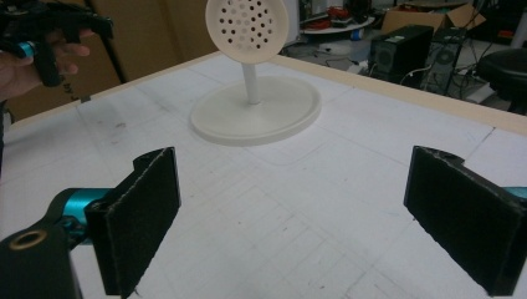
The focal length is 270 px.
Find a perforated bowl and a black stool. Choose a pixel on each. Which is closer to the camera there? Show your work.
Perforated bowl: pixel (247, 23), depth ≈ 33.8 cm
Black stool: pixel (502, 66), depth ≈ 91.0 cm
Compare the depths: 33.8 < 91.0
Closer to the camera: perforated bowl
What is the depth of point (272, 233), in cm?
24.0
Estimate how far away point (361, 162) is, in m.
0.30
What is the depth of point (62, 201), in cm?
6.8
